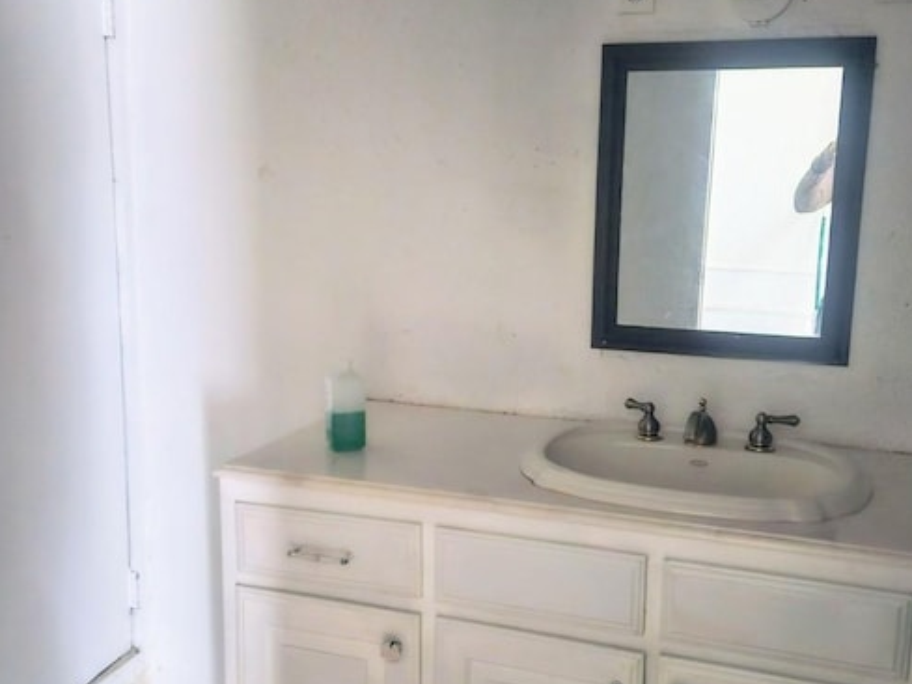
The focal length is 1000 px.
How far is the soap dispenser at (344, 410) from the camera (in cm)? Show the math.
Opposite edges: (346, 367), (346, 454)
Real size: about 15.6 cm
Size in pixels = 454 - 367 = 87 px
Distance = focal length * real size / size in pixels = 1000 * 15.6 / 87 = 179.3 cm
